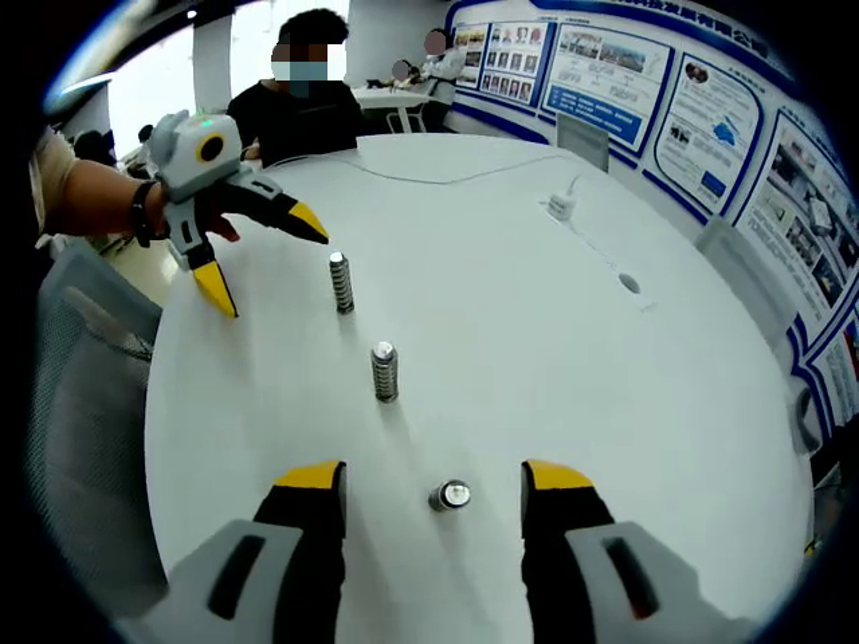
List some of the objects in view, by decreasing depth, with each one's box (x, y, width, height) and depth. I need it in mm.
- gray mesh chair: [556, 113, 53, 59]; 1115 mm
- white round table: [146, 134, 665, 509]; 262 mm
- silver metal cylinder: [329, 252, 25, 62]; 198 mm
- silver metal cylinder: [370, 341, 29, 61]; 154 mm
- silver metal cylinder: [428, 479, 43, 32]; 114 mm

